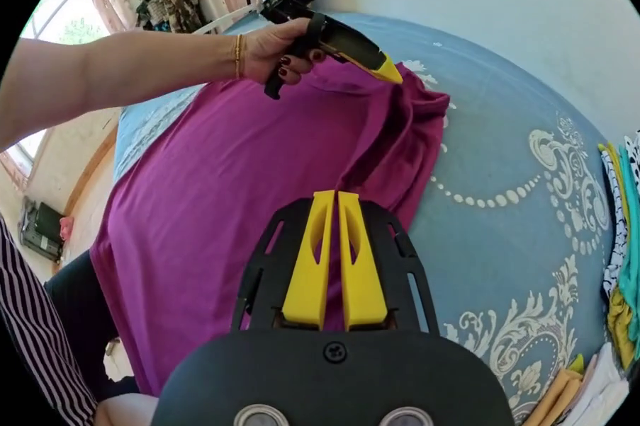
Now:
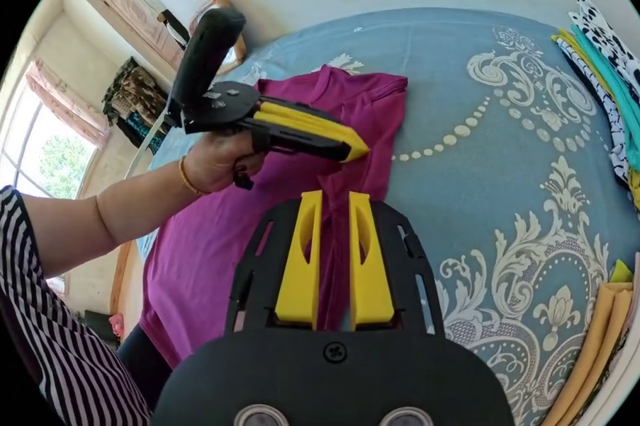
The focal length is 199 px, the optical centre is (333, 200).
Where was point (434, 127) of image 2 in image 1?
[490, 181]
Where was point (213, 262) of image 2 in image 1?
[202, 220]
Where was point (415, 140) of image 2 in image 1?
[472, 185]
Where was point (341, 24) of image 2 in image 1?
[420, 31]
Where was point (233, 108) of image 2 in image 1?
moved
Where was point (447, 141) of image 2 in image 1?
[499, 200]
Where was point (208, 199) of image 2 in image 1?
[217, 143]
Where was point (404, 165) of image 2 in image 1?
[456, 206]
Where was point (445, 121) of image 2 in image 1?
[500, 179]
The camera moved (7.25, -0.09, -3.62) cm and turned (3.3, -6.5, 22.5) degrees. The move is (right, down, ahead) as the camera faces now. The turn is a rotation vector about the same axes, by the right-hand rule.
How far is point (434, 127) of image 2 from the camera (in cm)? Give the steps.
Same point in image 1: (490, 181)
Lens distortion: too large to triangulate
Depth by eye ≈ 22.1 cm
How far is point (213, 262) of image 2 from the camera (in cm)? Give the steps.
Same point in image 1: (202, 220)
Lens distortion: too large to triangulate
Depth by eye ≈ 28.1 cm
